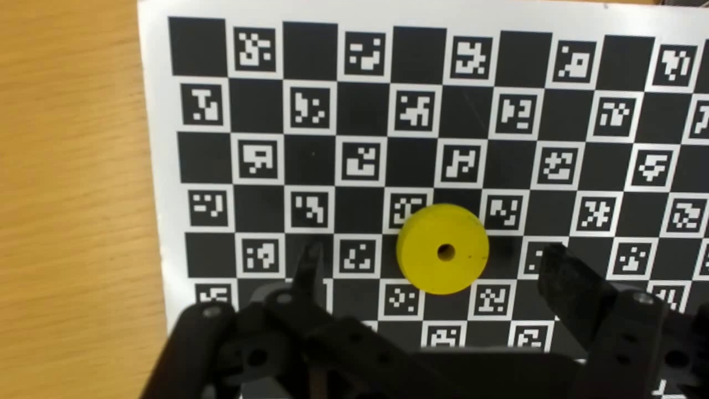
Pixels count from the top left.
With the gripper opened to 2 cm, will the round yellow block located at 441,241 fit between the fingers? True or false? False
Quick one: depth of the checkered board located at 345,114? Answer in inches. 6.0 in
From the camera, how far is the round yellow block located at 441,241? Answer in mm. 158 mm
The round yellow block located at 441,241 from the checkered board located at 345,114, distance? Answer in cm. 6.1 cm
